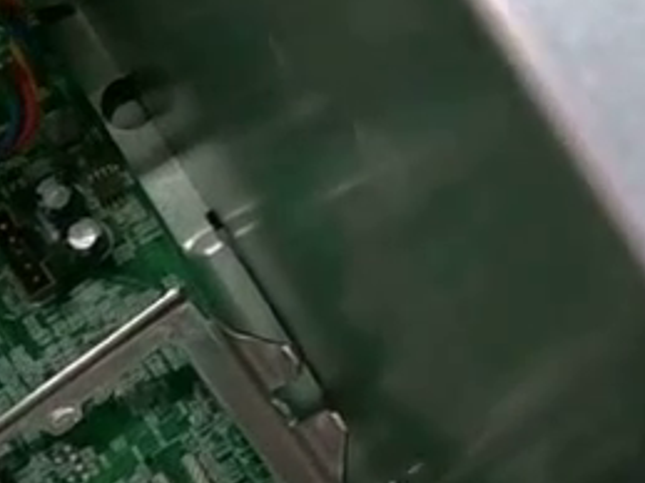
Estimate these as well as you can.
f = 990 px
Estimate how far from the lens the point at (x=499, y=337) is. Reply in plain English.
The depth is 6.2cm.

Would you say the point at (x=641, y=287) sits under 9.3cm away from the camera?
Yes.

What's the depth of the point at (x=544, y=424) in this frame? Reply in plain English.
Approximately 6.4cm.

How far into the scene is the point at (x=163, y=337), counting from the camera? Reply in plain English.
17.4cm.

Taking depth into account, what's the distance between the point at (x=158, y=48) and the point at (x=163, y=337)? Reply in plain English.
It comes to 6.2cm.

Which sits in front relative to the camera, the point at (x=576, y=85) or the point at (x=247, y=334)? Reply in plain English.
The point at (x=576, y=85).

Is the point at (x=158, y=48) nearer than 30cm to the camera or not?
Yes.

